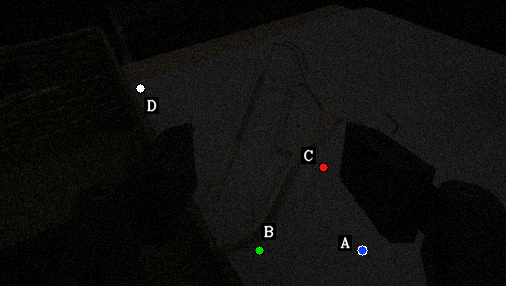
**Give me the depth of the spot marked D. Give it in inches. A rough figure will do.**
About 16 inches.

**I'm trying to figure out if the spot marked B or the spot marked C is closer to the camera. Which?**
The spot marked B.

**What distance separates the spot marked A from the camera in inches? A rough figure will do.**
About 9 inches.

